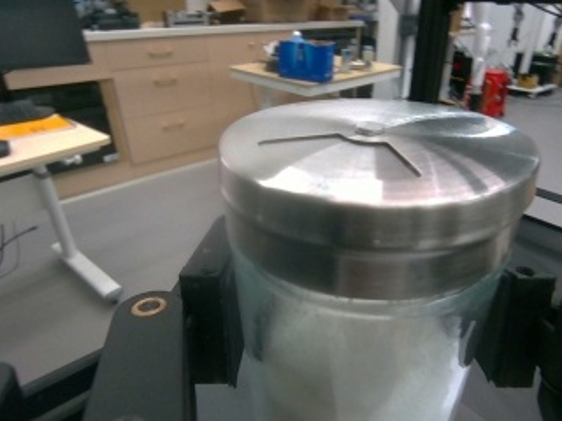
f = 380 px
> Find the depth of the spot at pixel [348, 299].
roughly 0.2 feet
> the spot at pixel [413, 258] vs the spot at pixel [60, 271], which is further away
the spot at pixel [60, 271]
> Estimate the distance that separates the spot at pixel [180, 85] and the spot at pixel [348, 299].
roughly 7.9 feet
> What's the distance from my viewpoint to the spot at pixel [180, 85]?
roughly 7.5 feet
> Depth reading at the spot at pixel [225, 78]?
roughly 7.9 feet
